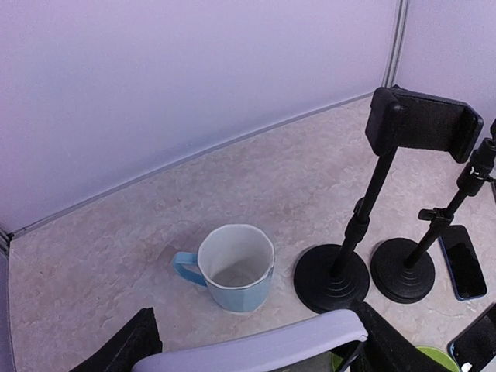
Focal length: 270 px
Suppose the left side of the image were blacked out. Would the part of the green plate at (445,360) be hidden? no
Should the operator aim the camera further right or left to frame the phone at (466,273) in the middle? right
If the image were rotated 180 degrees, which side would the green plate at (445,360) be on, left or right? left
